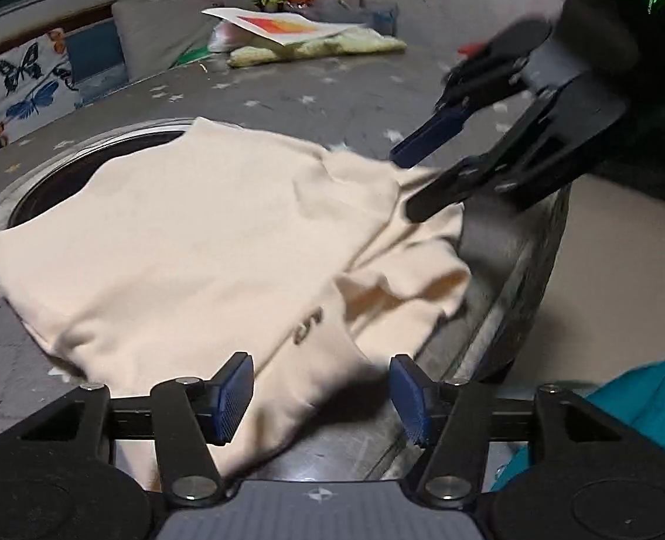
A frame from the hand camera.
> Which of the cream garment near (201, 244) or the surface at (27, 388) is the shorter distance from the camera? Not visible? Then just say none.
Of the cream garment near (201, 244) and the surface at (27, 388), nearest the camera position is the surface at (27, 388).
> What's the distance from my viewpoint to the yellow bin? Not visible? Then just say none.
none
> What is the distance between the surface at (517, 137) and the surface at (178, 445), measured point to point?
In the real scene, the surface at (517, 137) and the surface at (178, 445) are separated by 20.4 centimetres, point to point.
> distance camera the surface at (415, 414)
From the lens, the surface at (415, 414) is about 11.1 centimetres away.
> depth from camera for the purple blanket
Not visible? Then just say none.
none
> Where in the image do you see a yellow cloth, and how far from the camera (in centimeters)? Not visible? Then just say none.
(343, 45), 68.2 centimetres
